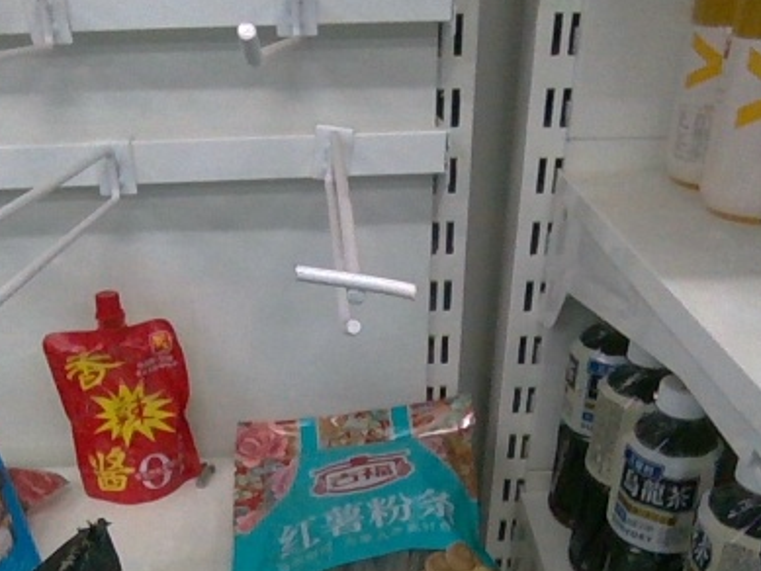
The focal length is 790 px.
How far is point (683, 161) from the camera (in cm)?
53.5
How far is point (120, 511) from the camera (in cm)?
62.4
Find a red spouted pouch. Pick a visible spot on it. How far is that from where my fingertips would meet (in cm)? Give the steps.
Where the fingertips would meet: pixel (431, 560), depth ≈ 10.0 cm
Red spouted pouch: pixel (122, 378), depth ≈ 58.8 cm
Forward = object depth − fingertip depth = 58.8 − 10.0 = 48.8 cm
Right of the fingertips ≈ -18.8 cm
Down from the fingertips ≈ -2.5 cm
Straight-line distance = √(forward² + right² + down²) = √(48.8² + (-18.8)² + (-2.5)²) = 52.4 cm
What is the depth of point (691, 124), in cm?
51.8
